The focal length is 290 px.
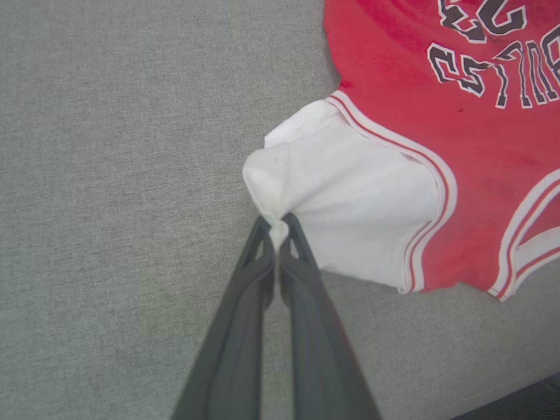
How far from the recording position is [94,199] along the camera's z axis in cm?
18.4

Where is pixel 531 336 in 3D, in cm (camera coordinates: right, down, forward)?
(18.4, 9.3, 19.8)

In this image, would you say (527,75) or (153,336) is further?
(527,75)

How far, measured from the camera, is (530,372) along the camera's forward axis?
203 millimetres

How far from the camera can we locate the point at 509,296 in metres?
0.19

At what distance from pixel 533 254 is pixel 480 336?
2.91 inches

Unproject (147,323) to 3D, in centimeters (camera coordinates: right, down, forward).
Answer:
(-7.8, 6.7, 17.1)

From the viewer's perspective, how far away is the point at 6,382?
0.519 feet

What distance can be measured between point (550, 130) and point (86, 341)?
376 millimetres

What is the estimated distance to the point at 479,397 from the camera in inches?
7.65

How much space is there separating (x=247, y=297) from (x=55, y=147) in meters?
0.20

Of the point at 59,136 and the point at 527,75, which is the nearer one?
the point at 59,136

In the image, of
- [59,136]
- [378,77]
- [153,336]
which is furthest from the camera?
[378,77]

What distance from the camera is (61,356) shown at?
0.536 ft

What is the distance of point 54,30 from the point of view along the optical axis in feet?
0.73

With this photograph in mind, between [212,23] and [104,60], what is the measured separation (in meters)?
0.09

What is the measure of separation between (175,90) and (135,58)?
4.6cm

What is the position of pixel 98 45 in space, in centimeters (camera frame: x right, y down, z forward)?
(-14.3, -12.9, 22.0)

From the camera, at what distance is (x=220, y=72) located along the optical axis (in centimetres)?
21.7

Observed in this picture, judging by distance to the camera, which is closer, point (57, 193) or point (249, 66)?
point (57, 193)

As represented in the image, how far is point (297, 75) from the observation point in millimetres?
221

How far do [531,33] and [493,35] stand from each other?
1.67 inches

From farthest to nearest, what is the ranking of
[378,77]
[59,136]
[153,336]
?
[378,77], [59,136], [153,336]
